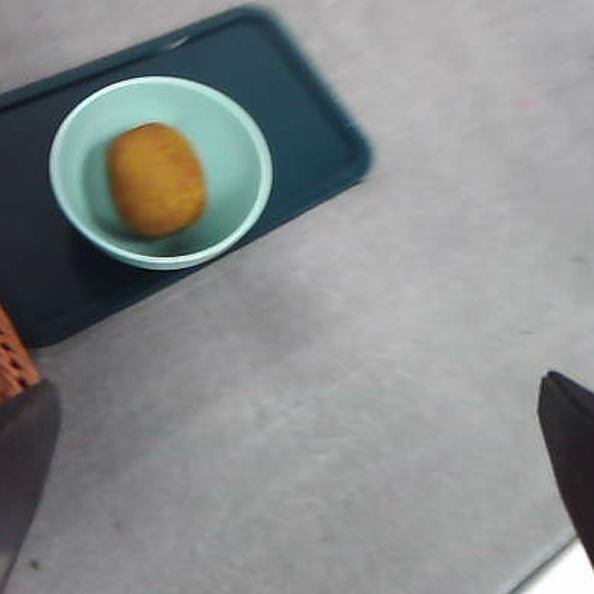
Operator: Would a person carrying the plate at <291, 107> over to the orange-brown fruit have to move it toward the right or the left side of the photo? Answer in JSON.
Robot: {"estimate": "left"}
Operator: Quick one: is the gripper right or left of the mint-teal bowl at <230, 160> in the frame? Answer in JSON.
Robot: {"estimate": "right"}
